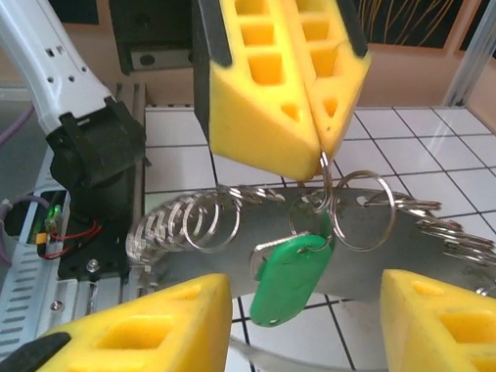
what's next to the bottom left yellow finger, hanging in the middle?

a green tag on a metal ring is hanging next to it.

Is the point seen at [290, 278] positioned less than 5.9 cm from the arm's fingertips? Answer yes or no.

Yes

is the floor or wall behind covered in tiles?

yes, white tiles

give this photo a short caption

robot gripper fingers around a key tag

